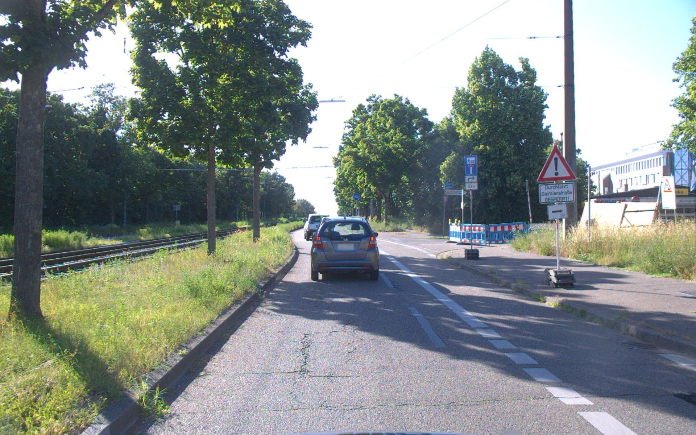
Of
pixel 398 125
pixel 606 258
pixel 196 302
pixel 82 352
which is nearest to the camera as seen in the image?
pixel 82 352

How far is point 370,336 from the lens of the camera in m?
7.73

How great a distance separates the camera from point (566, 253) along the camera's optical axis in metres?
20.0

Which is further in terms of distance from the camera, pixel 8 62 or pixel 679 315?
pixel 679 315

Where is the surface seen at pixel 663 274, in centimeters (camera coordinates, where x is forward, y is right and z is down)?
(1348, 714, 134)

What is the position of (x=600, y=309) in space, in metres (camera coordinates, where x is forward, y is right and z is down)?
(9.70, 4.09, 1.50)

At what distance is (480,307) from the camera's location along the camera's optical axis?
1024cm

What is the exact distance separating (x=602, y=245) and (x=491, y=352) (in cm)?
1352

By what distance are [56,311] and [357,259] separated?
697 centimetres

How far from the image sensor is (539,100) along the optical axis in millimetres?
45265

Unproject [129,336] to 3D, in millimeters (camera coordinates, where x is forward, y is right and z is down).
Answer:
(5719, -2193, 1145)

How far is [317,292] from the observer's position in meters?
12.0

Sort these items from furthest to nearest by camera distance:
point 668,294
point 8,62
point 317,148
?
point 317,148
point 668,294
point 8,62

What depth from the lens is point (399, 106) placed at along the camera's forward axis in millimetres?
50806

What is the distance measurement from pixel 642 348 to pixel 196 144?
37.9ft

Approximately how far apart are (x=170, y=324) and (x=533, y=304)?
6926mm

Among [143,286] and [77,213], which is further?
[77,213]

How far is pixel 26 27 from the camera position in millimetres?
6550

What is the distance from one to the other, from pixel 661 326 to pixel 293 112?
21603mm

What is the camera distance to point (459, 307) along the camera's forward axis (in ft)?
33.6

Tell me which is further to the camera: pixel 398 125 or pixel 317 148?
pixel 317 148

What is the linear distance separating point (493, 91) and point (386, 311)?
36315 mm

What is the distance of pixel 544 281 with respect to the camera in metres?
13.3
